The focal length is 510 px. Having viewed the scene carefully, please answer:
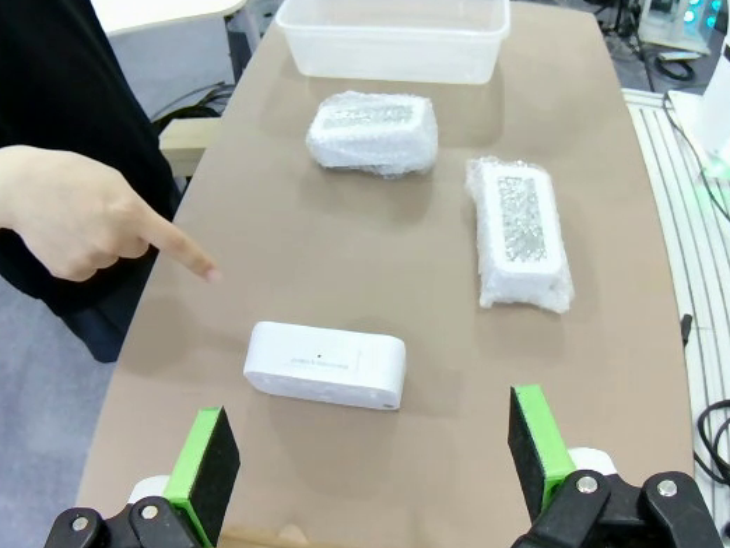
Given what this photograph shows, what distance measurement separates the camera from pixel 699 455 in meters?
0.51

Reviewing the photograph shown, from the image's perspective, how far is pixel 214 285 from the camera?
0.55 m

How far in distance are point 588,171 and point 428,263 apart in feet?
0.83

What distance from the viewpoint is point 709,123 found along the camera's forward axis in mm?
741

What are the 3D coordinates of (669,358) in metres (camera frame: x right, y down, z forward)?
(0.314, 0.088, 0.457)

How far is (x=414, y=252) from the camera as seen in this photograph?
0.55 metres

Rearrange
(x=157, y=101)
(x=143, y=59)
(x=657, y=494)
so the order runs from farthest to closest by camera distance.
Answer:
1. (x=143, y=59)
2. (x=157, y=101)
3. (x=657, y=494)

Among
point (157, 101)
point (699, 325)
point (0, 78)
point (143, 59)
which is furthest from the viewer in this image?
point (143, 59)

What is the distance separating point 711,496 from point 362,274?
1.678ft

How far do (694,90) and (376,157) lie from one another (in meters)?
2.30

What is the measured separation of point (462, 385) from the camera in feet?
1.53

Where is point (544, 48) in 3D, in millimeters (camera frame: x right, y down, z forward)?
(297, -372, 748)

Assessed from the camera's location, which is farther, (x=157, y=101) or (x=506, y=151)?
(x=157, y=101)

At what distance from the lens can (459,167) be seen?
0.61 meters

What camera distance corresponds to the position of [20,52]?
0.41 meters

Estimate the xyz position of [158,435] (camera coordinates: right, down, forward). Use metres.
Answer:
(-0.203, 0.159, 0.456)

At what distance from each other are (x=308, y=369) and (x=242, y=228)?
240mm

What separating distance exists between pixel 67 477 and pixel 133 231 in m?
1.41

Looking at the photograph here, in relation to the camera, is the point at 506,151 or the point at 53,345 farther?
the point at 53,345

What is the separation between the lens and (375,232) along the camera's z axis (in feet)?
1.86

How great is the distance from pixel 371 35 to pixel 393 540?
0.59 m

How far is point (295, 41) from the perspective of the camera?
66.0 centimetres

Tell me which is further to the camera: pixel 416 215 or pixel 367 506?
pixel 416 215
